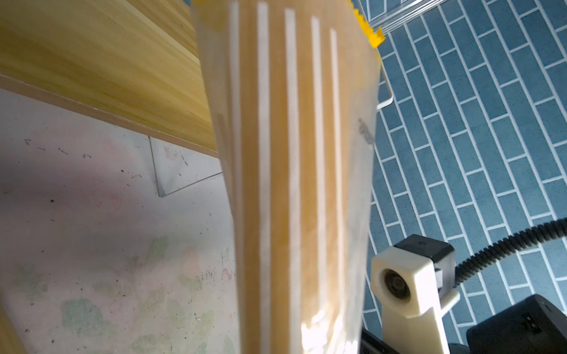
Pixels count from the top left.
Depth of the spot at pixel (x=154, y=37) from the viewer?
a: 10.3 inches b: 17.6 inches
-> a
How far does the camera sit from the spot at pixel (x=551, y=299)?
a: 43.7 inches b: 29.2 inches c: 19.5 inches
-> c
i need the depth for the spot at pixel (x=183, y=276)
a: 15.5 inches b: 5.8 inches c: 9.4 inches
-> a
